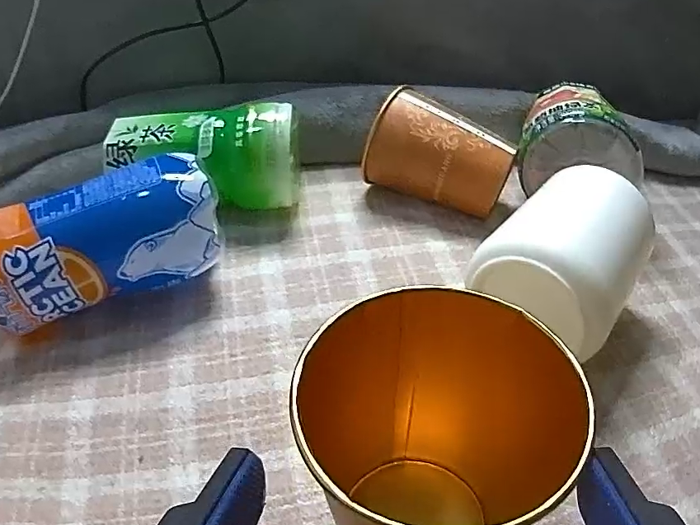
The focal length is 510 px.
Q1. If the white cup at pixel (566,258) is dragged toward the orange cup at pixel (424,150), which side of the white cup at pixel (566,258) trails, right or left?
A1. Right.

Q2. If we want the white cup at pixel (566,258) and the orange cup at pixel (424,150) less likely to touch, which way should the orange cup at pixel (424,150) be nudged sideways in the picture, left or right?
A2. Left.

Q3. Does `assert z(the white cup at pixel (566,258)) <= z(the orange cup at pixel (424,150))` pass, with z the distance along the camera's optical axis?
A3. Yes.

